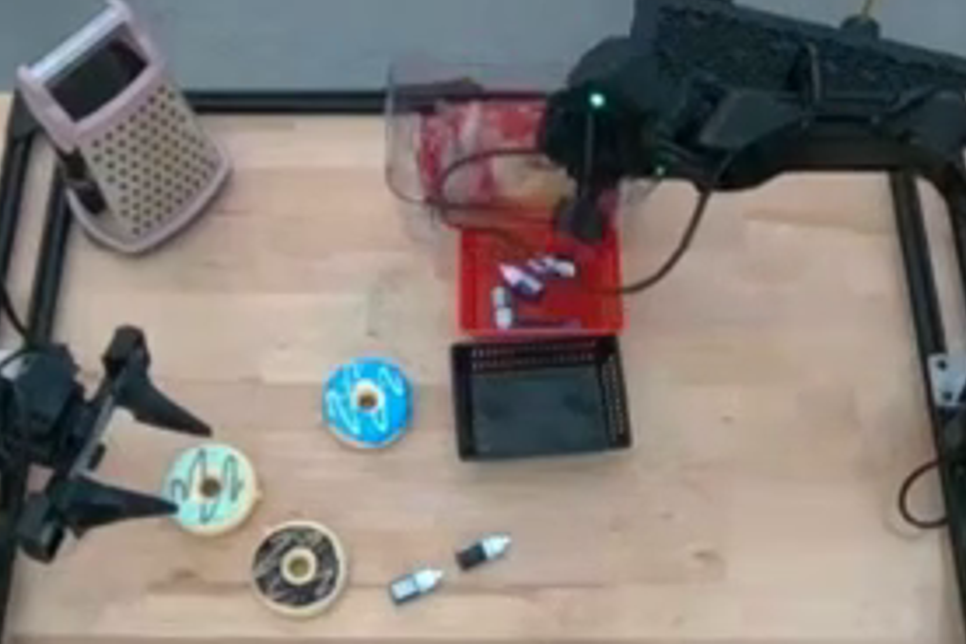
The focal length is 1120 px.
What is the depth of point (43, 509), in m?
0.78
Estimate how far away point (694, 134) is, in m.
0.88
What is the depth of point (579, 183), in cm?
103.3
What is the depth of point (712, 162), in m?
0.88
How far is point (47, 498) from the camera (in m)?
0.78
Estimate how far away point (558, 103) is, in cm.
97.8
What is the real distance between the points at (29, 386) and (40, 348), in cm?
3.7
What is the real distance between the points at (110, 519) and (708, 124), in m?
0.55
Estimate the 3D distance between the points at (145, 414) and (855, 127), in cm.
57.2
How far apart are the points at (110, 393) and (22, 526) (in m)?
0.12
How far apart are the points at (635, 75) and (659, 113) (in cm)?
4.2
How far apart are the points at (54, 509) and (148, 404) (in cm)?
10.5
